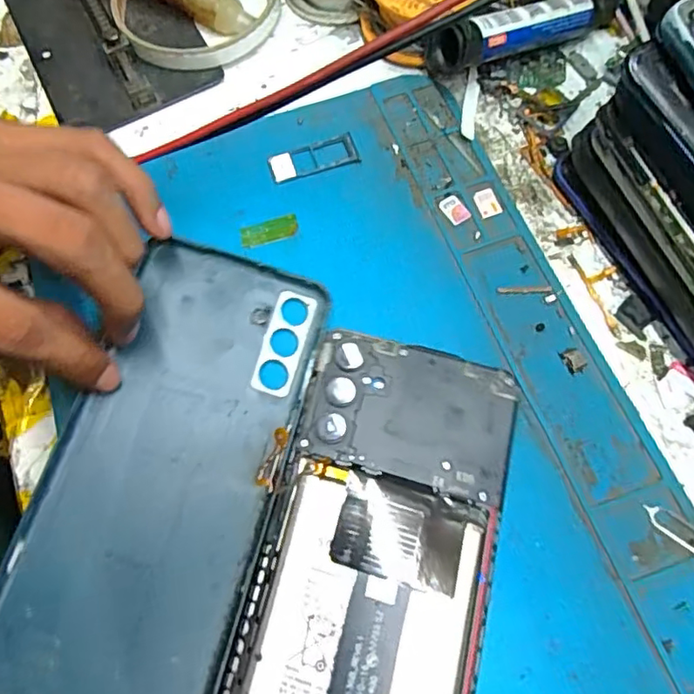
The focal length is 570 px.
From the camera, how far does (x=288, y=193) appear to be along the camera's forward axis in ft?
0.783

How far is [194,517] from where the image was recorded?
19.6 cm

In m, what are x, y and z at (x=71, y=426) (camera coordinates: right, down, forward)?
(-0.096, 0.027, 0.192)

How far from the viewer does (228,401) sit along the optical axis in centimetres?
20.7

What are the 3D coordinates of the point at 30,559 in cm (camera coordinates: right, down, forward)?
(-10.2, 6.7, 18.1)

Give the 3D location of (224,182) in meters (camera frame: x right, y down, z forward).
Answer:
(-0.055, -0.073, 0.239)

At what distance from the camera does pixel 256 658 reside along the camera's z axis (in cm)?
18.1

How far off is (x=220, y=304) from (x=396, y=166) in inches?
3.88

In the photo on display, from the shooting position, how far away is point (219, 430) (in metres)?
0.204

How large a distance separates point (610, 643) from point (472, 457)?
68 mm

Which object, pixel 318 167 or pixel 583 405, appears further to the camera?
pixel 318 167

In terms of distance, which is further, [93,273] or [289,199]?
[289,199]

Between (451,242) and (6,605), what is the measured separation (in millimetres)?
201

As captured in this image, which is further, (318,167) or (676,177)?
(318,167)

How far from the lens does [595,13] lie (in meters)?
0.257

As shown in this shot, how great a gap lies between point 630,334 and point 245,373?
0.146 meters

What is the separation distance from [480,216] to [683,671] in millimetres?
166

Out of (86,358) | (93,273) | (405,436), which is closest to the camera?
(93,273)

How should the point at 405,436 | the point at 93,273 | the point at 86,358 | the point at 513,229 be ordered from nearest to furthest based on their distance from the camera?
the point at 93,273
the point at 86,358
the point at 405,436
the point at 513,229

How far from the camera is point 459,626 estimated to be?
18.7 cm

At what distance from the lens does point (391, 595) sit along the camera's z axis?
18.6 centimetres

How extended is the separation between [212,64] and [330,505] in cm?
20.3

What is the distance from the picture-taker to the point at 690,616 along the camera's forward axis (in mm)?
199
